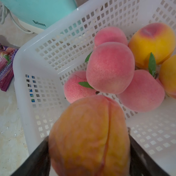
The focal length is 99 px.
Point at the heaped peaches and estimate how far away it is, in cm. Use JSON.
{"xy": [109, 67], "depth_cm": 13.4}
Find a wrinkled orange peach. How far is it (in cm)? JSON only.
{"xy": [87, 122], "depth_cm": 7.4}
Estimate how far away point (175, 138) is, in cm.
13.8
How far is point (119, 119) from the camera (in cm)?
8.0
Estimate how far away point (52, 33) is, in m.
0.198
